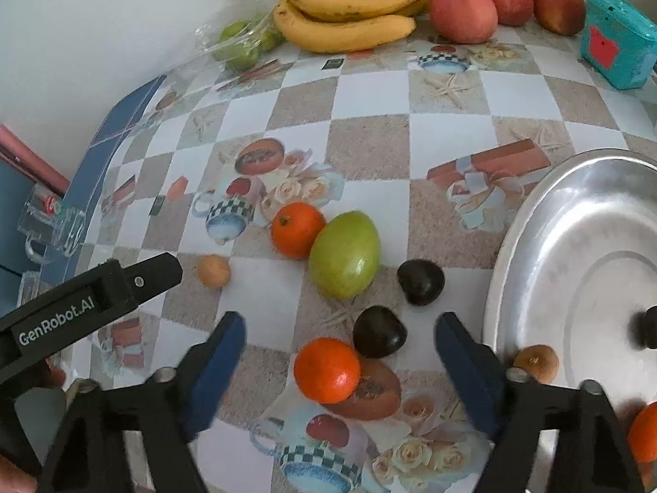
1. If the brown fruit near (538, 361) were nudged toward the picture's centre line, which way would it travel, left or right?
left
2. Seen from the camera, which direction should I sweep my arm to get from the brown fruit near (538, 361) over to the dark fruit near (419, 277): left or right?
left
